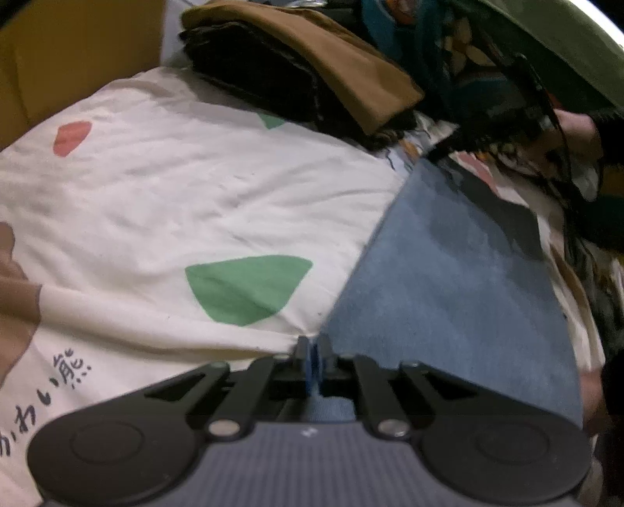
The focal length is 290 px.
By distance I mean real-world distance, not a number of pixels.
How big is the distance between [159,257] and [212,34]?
0.307m

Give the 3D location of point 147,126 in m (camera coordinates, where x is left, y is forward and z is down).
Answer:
(0.178, 0.259, -0.166)

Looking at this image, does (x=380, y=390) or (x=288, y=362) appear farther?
(x=288, y=362)

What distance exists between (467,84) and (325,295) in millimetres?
510

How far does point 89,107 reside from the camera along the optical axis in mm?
259

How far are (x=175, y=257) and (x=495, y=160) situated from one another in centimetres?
55.4

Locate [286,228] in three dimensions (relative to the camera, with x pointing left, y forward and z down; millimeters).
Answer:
(15, 216, -34)

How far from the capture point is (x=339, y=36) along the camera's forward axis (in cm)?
39.8

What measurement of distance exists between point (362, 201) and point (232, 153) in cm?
13.2

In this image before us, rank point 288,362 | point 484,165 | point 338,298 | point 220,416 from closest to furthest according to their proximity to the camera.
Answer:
point 220,416 → point 288,362 → point 338,298 → point 484,165

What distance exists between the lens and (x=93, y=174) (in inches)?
8.02

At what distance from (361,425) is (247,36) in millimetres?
372

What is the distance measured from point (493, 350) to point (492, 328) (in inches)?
0.88

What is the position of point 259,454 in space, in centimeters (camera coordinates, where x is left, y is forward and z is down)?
(1.0, 5.1, 3.7)

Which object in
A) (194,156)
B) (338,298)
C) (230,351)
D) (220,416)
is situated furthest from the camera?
(194,156)

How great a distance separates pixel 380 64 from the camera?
34.0 centimetres

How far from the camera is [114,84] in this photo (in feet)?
0.925

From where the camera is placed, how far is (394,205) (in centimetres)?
25.4

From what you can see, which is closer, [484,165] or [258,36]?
[258,36]

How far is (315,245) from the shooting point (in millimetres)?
212

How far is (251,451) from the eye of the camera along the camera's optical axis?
0.052 meters

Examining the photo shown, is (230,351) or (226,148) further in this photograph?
(226,148)

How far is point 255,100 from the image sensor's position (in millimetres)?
311
